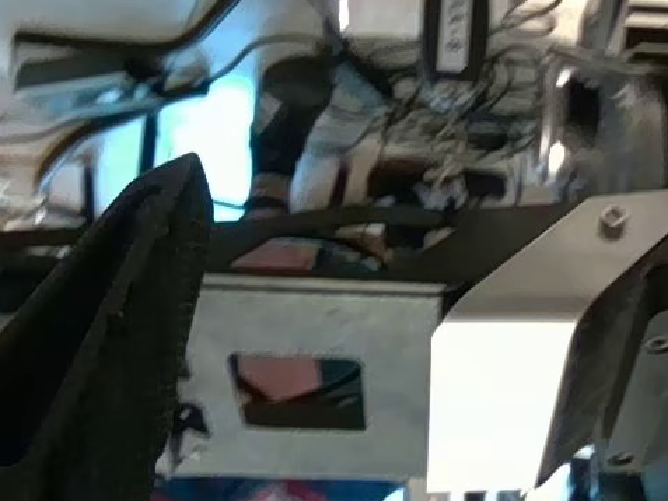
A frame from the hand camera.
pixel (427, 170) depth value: 1702 mm
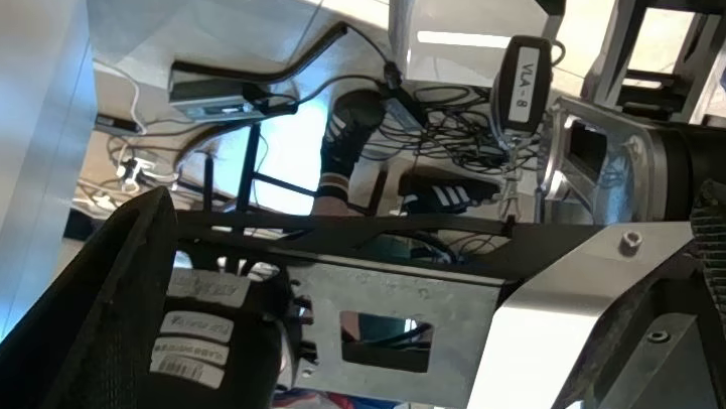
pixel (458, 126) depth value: 1445 mm
